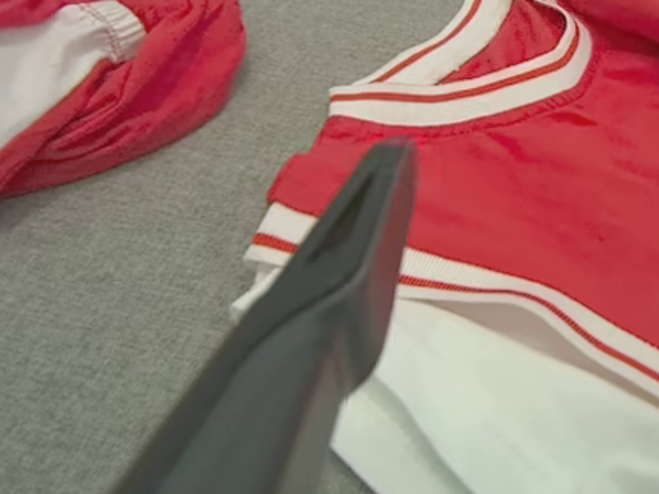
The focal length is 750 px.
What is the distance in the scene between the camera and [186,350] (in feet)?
0.72

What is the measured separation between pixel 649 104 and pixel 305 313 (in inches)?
9.26

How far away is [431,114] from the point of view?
0.26m

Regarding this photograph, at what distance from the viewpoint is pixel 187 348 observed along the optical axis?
21.9cm

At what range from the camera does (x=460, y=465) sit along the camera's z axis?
0.585 ft

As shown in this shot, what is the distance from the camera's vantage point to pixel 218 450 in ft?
0.23

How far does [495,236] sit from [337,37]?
0.14 m

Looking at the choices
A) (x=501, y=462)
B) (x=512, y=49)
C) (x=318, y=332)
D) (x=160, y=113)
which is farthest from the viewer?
(x=512, y=49)

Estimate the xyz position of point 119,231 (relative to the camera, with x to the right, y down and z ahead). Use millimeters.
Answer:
(-61, -6, 248)

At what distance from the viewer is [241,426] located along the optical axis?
0.07 m

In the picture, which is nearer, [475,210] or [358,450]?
[358,450]

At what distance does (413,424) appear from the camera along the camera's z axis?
0.622ft

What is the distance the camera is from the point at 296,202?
0.729 feet

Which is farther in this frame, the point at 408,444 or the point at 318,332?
the point at 408,444

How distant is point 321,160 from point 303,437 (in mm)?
164

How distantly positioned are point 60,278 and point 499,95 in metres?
0.15

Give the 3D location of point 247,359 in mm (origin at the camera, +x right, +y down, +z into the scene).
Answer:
(-7, 10, 78)

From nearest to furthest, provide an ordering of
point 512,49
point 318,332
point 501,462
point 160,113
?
point 318,332 → point 501,462 → point 160,113 → point 512,49

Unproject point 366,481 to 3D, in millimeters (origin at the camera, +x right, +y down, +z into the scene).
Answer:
(9, 54, 187)

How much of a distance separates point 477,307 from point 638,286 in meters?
0.05

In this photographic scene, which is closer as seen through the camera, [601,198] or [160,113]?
[601,198]

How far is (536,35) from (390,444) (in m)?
0.20

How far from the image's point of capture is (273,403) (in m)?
0.07
